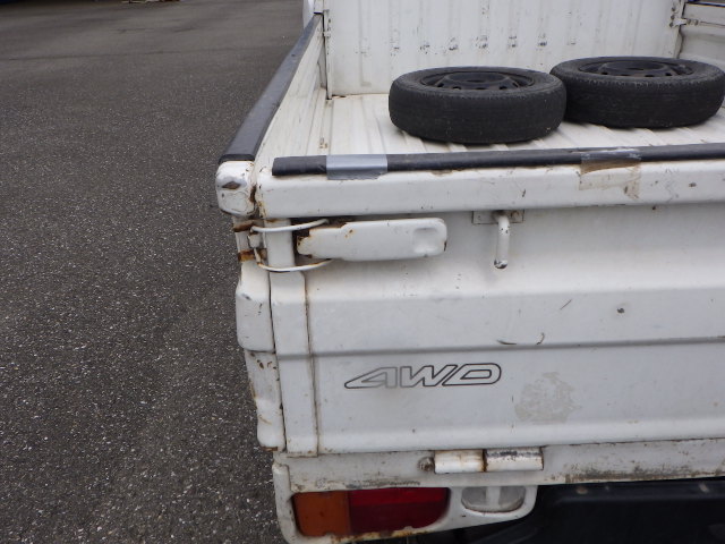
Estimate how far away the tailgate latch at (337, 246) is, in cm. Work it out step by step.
Opposite edges: (254, 250), (447, 233)
True size ≈ 16.6 cm
Size in pixels = √((447 - 254)² + (250 - 233)²) = 194 px
Focal length ≈ 590 px
Depth = focal length × true size / size in pixels = 590 × 16.6 / 194 = 50.5 cm
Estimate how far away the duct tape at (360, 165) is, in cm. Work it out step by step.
Opposite edges: (325, 167), (387, 167)
True size ≈ 5.1 cm
Size in pixels = 387 - 325 = 62 px
Depth = focal length × true size / size in pixels = 590 × 5.1 / 62 = 48.5 cm
